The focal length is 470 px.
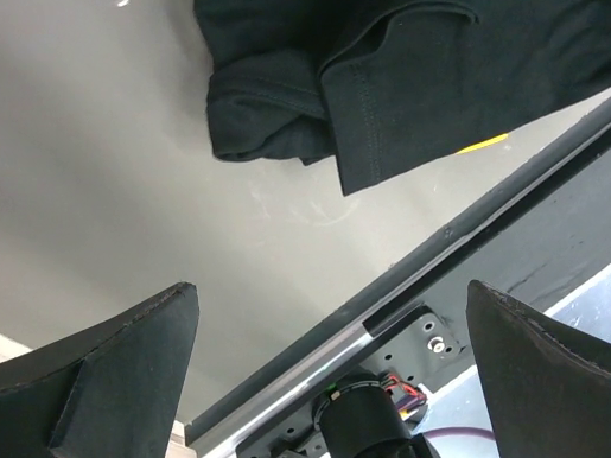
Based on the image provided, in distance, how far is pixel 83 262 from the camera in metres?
0.261

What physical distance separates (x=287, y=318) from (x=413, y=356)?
0.120 metres

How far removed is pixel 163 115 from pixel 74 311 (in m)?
0.129

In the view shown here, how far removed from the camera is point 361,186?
23.5 centimetres

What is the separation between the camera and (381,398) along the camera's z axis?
0.358 m

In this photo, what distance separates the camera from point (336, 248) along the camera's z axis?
0.308m

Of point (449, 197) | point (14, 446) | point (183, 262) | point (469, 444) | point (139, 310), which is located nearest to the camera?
point (14, 446)

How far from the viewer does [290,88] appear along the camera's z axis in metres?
0.203

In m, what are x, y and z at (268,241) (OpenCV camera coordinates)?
(-0.022, 0.008, 0.289)

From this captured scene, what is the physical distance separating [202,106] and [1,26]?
8.7 centimetres

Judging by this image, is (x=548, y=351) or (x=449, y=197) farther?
(x=449, y=197)

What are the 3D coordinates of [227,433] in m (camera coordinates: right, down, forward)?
(-0.062, 0.163, 0.369)

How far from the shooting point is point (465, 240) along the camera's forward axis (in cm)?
34.7

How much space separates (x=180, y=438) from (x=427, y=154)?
25.7 centimetres

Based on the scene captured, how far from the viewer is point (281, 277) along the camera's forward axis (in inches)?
12.07

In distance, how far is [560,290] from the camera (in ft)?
1.288

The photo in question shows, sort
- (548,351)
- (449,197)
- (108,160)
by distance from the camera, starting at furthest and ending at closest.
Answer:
(449,197) → (108,160) → (548,351)

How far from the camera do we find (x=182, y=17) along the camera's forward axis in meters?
0.214

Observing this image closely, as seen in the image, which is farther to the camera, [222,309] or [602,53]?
[222,309]

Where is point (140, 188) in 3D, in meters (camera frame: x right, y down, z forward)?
(-0.087, -0.022, 0.249)

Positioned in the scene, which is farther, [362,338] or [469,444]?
[469,444]

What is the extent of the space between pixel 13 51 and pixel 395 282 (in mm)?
266

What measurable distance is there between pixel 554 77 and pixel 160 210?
226 mm
